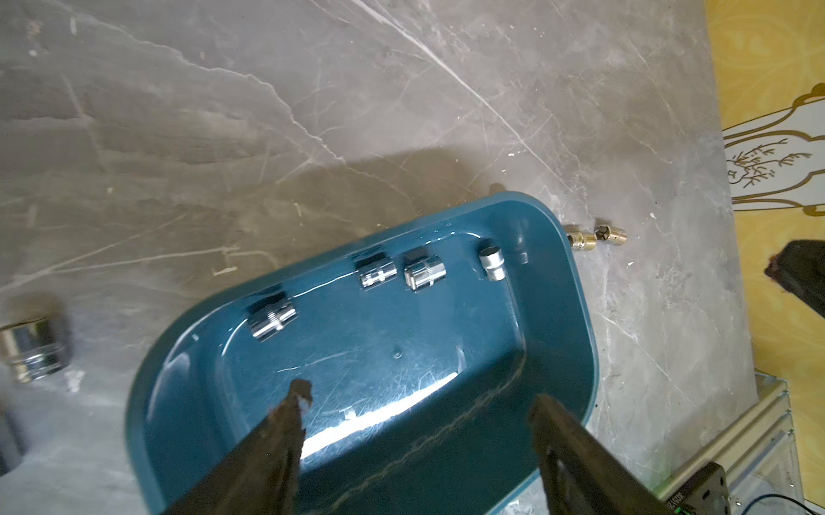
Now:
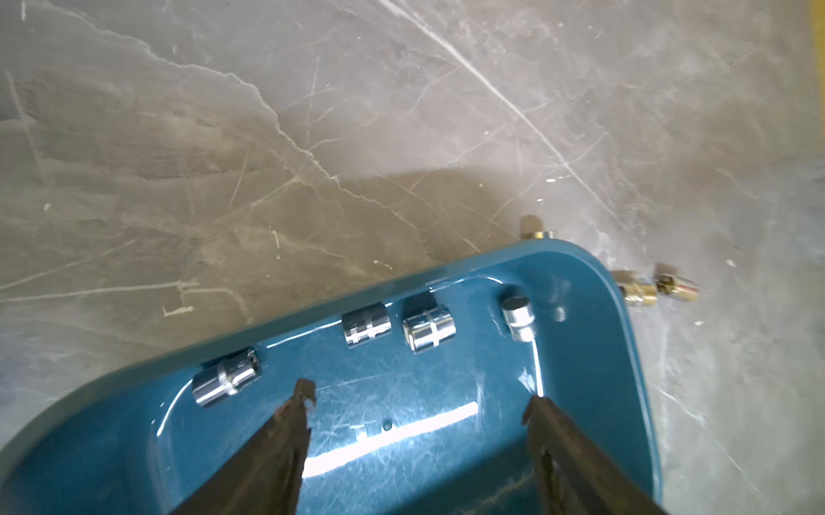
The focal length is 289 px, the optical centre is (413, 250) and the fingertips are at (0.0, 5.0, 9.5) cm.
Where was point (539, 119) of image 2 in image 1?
[499, 105]
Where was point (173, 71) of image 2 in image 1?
[202, 74]
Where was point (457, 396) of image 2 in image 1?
[449, 327]
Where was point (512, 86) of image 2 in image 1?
[477, 79]
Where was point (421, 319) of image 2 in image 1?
[419, 265]
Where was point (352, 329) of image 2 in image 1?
[367, 276]
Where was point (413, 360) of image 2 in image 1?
[414, 300]
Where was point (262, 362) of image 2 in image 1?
[297, 307]
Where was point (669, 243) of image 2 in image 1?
[605, 202]
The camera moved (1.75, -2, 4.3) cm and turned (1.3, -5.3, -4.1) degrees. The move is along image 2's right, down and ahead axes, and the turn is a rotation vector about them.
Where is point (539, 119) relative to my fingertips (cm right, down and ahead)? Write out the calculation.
Same point in image 1: (499, 105)
Lens distortion: small
With the camera's turn undone = (499, 105) rotated by (-1.3, 5.3, 4.1) degrees = (538, 116)
Parallax in y = 116 - 119 = -3 px, too small to triangulate
Estimated depth ≈ 20.6 cm
Right of the camera ≈ 9.0 cm
Down from the camera ≈ -8.8 cm
Offset = (right, down, depth) - fingertips = (9.0, -8.8, 20.6) - (0.0, 5.0, 9.5) = (9.0, -13.8, 11.1) cm
Is that point where the fingertips would close? no
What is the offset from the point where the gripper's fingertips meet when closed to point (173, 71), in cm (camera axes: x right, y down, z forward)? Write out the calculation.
Same point in image 1: (202, 74)
Lens distortion: small
With the camera's turn undone = (202, 74) rotated by (-1.3, 5.3, 4.1) degrees = (255, 80)
Parallax in x = 255 - 173 = 82 px
Pixels from centre = 255 - 413 = -158 px
Depth = (focal length × move right - pixels from centre × move ahead) / parallax = (289 × 1.75 - (-158) × 4.3) / 82 = (505.75 - (-679.4)) / 82 = 1185.15 / 82 = 14.5 cm
Right of the camera ≈ -12.1 cm
Down from the camera ≈ -8.5 cm
Offset = (right, down, depth) - fingertips = (-12.1, -8.5, 14.5) - (0.0, 5.0, 9.5) = (-12.1, -13.5, 5.0) cm
Is that point where the fingertips would close? no
